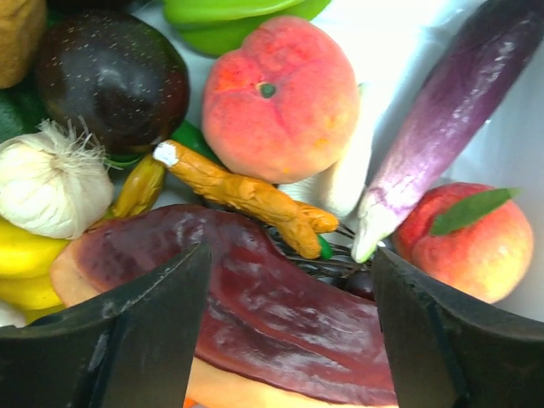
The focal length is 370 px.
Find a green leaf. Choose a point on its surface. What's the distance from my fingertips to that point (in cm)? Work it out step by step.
Where the fingertips would meet: at (289, 254), depth ≈ 14.9 cm
Green leaf: at (474, 206), depth ≈ 18.9 cm
Ahead = object depth − fingertip depth = 18.9 − 14.9 = 4.0 cm
Right of the fingertips ≈ 9.5 cm
Down from the fingertips ≈ -1.9 cm
Distance = √(ahead² + right² + down²) = √(4.0² + 9.5² + (-1.9)²) = 10.5 cm
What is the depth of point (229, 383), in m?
0.169
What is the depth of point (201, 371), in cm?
16.7
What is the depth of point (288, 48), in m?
0.158
